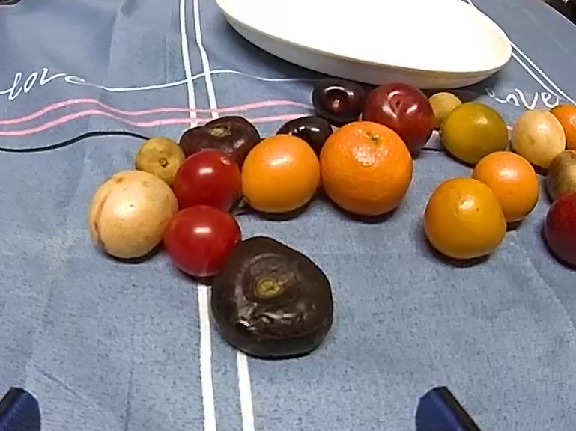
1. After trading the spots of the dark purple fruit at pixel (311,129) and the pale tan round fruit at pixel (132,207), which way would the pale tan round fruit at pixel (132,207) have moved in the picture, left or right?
right
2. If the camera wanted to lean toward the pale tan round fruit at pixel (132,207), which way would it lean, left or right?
left
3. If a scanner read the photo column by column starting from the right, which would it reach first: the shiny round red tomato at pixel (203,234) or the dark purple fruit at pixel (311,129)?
the dark purple fruit
